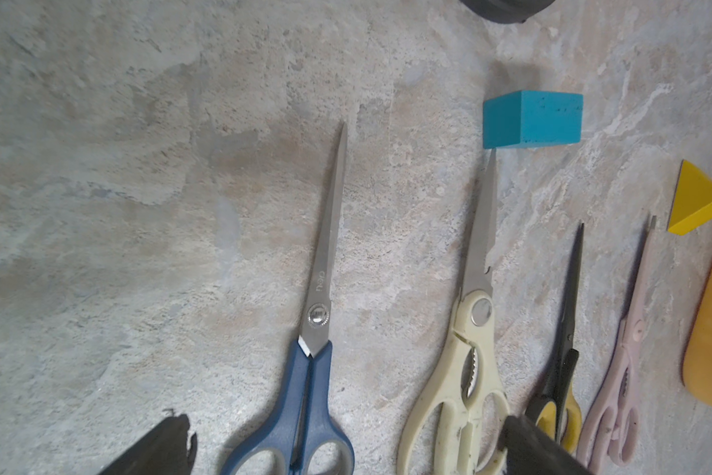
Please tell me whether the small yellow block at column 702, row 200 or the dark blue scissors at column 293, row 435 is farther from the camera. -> the small yellow block
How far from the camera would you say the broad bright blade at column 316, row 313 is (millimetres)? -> 155 millimetres
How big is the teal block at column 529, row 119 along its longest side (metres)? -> 0.054 metres
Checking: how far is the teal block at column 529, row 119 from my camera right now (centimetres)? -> 16.9 centimetres
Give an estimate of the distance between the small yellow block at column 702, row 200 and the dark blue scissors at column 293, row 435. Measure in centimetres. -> 35.8 centimetres
